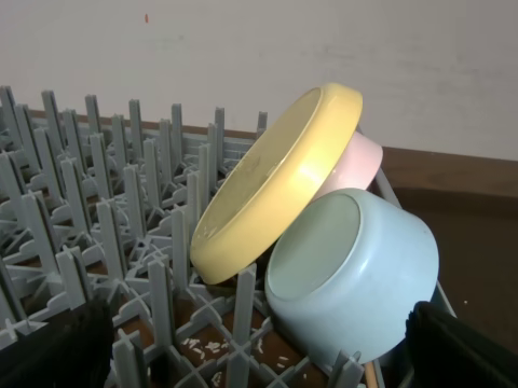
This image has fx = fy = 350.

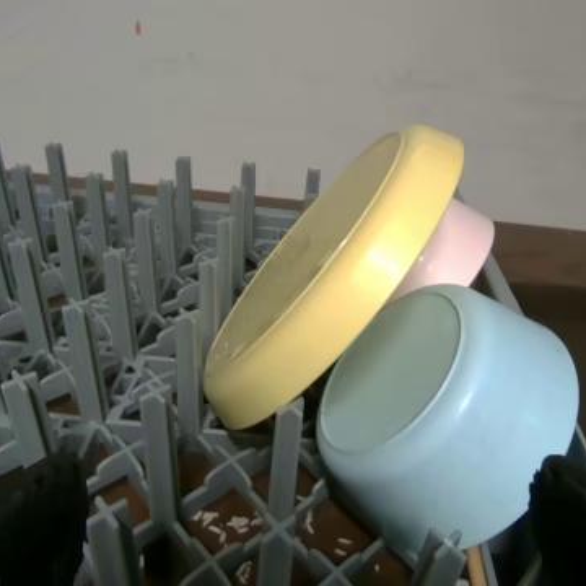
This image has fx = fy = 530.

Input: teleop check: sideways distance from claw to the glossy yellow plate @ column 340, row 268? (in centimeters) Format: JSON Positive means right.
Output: {"right_cm": 1.1}
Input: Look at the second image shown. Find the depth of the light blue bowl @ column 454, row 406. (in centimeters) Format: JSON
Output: {"estimate_cm": 19.0}
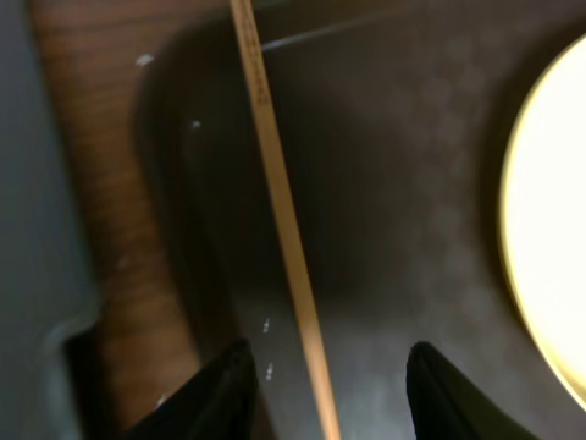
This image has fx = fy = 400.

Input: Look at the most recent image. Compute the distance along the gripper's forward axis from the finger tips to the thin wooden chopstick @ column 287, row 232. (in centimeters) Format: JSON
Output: {"estimate_cm": 7.2}
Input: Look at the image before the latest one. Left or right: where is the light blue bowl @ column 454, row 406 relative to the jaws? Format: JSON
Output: {"estimate": "right"}
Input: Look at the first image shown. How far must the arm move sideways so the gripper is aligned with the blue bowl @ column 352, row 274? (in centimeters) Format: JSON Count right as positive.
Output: {"right_cm": 5.0}
